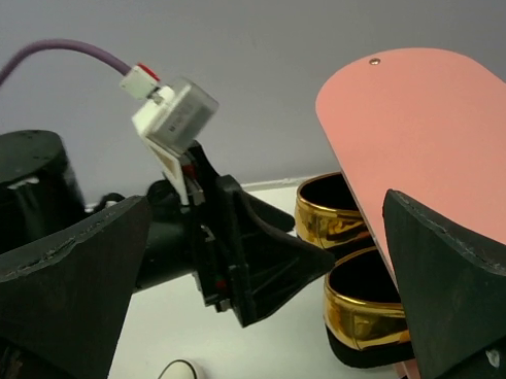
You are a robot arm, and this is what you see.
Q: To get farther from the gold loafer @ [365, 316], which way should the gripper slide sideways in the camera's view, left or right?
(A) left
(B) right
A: A
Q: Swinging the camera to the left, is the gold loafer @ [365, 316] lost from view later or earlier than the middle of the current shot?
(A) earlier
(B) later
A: A
